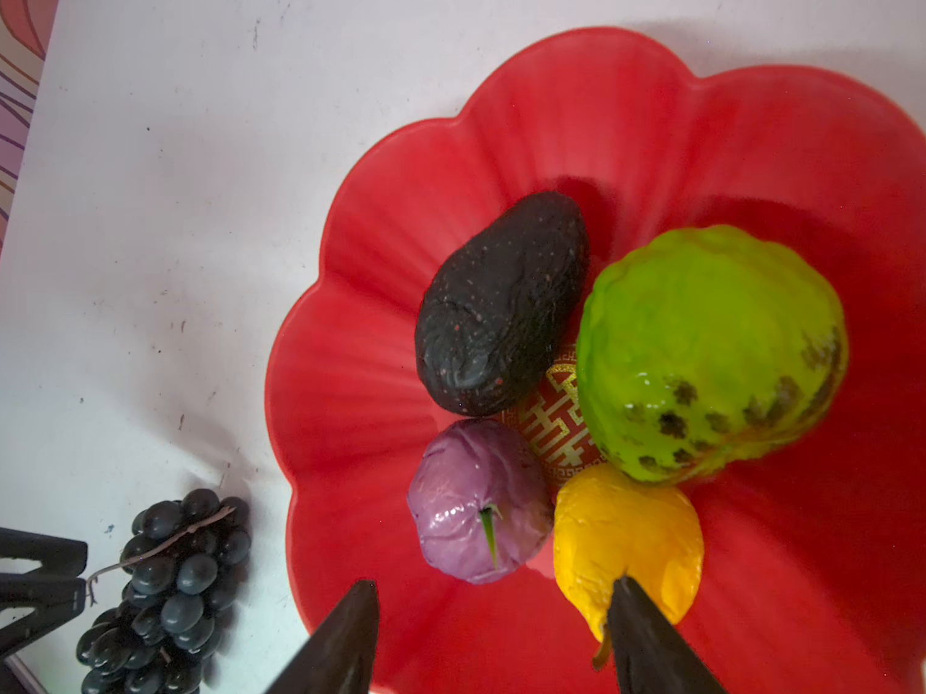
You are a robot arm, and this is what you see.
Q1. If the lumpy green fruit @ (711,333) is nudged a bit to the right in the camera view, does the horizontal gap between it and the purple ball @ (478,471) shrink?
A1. No.

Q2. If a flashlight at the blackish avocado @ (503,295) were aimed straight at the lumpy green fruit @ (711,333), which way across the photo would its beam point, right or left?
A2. Right.

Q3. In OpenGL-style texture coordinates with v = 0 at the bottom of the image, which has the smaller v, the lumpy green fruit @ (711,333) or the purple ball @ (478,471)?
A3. The purple ball.

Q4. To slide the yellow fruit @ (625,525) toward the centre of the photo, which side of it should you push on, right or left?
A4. Right.

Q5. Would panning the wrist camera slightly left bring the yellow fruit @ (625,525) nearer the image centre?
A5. No.

